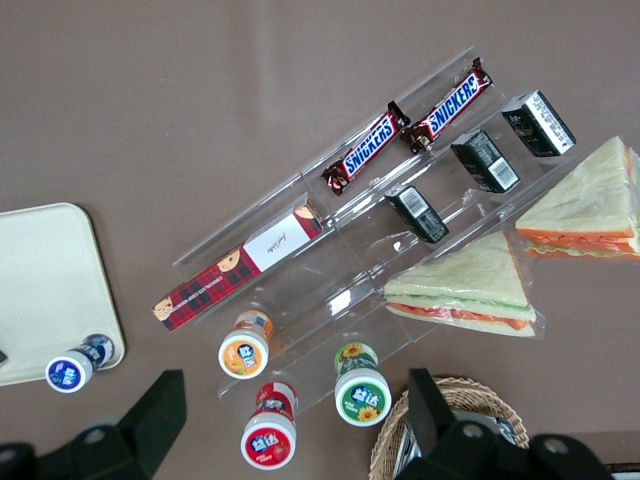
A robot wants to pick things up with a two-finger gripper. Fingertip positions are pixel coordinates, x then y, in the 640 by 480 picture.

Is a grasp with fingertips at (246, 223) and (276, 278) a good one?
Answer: Yes

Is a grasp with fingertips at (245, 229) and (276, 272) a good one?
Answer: Yes

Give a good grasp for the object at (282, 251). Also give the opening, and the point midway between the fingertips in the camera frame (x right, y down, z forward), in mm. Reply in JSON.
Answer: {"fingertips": [[231, 237], [264, 279]], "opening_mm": 70, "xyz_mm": [-99, 24, 502]}

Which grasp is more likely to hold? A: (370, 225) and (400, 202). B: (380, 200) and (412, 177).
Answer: B

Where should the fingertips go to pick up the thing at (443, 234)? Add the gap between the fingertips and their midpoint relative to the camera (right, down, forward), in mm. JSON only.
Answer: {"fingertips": [[396, 226], [432, 197]], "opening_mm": 55, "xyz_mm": [107, -34, 462]}

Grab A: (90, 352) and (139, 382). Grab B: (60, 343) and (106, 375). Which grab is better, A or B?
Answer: B

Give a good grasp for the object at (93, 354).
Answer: [[61, 345], [97, 382]]

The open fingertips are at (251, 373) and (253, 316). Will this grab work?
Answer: No

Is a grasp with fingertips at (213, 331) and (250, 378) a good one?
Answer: No

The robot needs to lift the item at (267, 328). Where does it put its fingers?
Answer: [[211, 351], [285, 344]]

